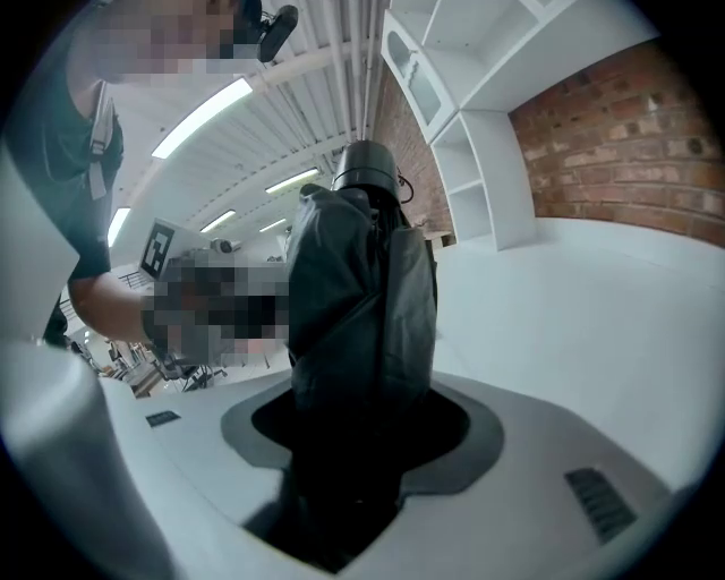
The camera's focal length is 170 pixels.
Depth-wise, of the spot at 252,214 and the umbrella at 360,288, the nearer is the umbrella at 360,288.
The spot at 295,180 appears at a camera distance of 3.18 metres.
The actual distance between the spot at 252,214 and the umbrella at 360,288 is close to 5.33 metres.
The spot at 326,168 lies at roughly 3.61 metres from the camera.
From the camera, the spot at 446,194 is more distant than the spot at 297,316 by 0.63 metres.
